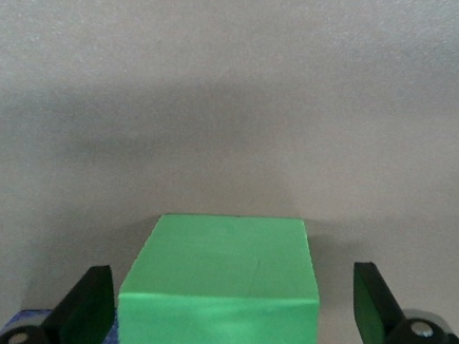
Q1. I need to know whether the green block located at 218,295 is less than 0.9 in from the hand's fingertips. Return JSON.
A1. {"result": false}

